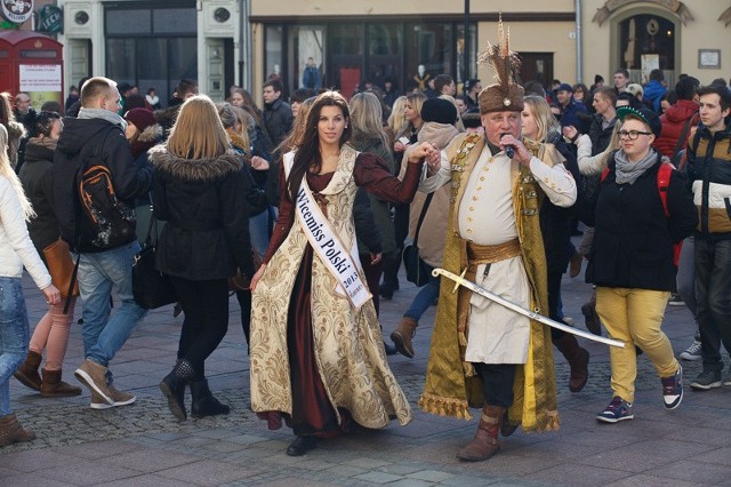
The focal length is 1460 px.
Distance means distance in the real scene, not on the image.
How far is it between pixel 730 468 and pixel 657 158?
6.22 feet

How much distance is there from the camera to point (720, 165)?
29.0 feet

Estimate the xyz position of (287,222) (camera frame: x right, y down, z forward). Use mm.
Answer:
(-412, -111, 7699)

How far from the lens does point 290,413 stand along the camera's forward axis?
750 cm

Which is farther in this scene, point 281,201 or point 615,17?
point 615,17

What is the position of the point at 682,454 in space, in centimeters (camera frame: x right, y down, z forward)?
(158, 105, 731)

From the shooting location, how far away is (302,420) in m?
7.46

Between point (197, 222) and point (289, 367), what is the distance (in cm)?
115

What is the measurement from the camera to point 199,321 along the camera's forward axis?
8.42 meters

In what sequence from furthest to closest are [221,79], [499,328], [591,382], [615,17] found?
[221,79] → [615,17] → [591,382] → [499,328]

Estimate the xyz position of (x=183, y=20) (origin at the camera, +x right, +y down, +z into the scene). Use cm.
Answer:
(-473, -580, 3803)

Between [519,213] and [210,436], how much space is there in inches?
82.2

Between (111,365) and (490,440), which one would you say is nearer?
(490,440)

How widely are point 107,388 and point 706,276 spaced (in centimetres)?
370

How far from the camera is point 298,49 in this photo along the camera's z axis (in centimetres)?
3591

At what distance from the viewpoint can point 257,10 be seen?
3581 centimetres

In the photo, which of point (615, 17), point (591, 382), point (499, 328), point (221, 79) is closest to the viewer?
point (499, 328)

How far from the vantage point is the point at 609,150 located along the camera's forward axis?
8445 mm

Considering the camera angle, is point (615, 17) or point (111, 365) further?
point (615, 17)

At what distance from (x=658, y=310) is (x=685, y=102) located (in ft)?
15.5

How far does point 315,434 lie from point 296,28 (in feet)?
95.2

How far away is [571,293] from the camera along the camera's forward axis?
43.4 feet

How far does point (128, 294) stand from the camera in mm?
8820
